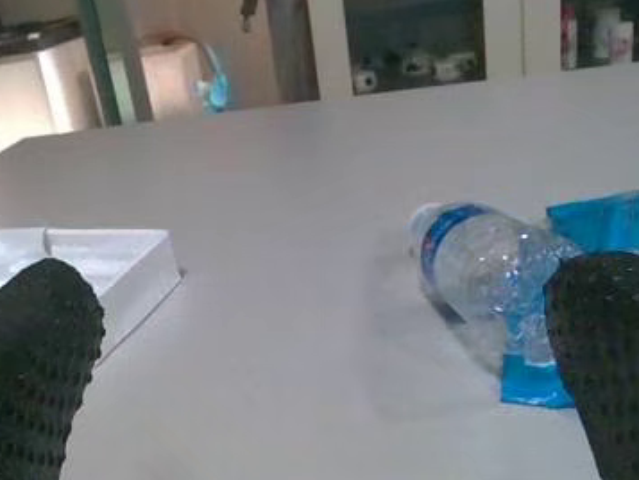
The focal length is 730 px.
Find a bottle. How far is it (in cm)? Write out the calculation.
Location: (487, 262)
Opposite edges: (470, 319), (510, 218)
Apparent span = sqrt((510 - 470)^2 + (319 - 218)^2) = 109 px
True span: about 4.8 cm
Depth = focal length * true span / apparent span = 730 * 4.8 / 109 = 32.1 cm
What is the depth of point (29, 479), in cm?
7.6
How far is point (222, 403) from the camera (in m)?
0.35
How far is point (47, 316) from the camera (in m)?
0.09
